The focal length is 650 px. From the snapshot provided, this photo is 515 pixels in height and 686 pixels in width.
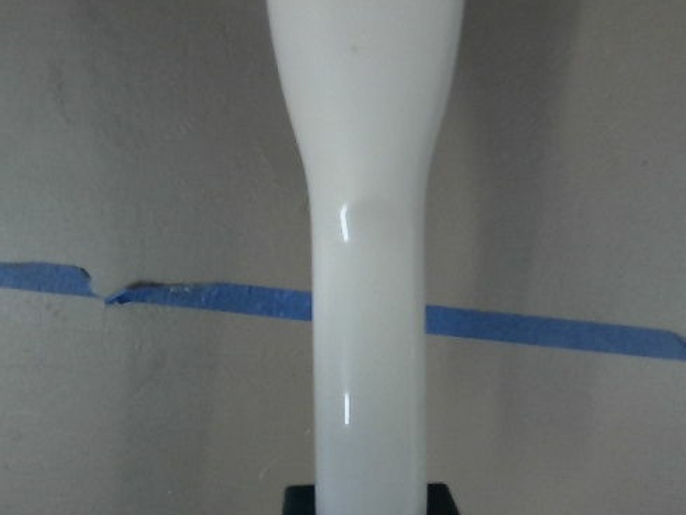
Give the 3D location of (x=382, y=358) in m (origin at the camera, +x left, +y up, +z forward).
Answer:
(-0.008, -0.020, 0.126)

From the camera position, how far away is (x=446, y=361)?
21.2cm

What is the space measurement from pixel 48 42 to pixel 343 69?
0.10 metres

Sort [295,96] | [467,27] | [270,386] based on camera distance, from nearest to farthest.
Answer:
[295,96], [467,27], [270,386]

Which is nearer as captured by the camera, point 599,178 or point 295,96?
point 295,96

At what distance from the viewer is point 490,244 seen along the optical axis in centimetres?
20.1

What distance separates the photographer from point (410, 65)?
0.407 feet

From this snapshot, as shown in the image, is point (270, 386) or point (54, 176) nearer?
point (54, 176)

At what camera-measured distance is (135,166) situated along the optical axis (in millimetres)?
193

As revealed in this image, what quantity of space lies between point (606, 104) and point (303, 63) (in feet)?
0.34

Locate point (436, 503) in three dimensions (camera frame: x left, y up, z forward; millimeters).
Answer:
(-21, -55, 144)

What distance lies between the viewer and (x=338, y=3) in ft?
0.40

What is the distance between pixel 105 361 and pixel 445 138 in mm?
129

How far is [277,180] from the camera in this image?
0.19 metres

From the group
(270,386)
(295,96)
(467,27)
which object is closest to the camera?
(295,96)

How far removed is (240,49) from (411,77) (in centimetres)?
7.6

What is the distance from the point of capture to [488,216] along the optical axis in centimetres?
19.8

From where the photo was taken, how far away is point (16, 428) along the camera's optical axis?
21.7 cm

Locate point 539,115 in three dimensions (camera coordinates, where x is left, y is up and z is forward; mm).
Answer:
(-56, 40, 190)

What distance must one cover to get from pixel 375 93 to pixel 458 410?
129 mm

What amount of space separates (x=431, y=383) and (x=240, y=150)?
96 millimetres

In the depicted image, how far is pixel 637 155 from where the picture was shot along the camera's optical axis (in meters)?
0.19
